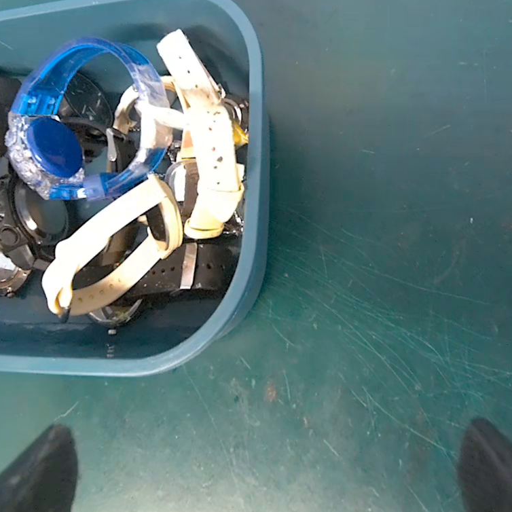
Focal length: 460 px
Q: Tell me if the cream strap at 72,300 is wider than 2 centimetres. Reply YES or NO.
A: YES
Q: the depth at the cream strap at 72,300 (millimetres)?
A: Depth: 221 millimetres.
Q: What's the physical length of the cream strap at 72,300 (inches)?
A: Probably 2.9 inches.
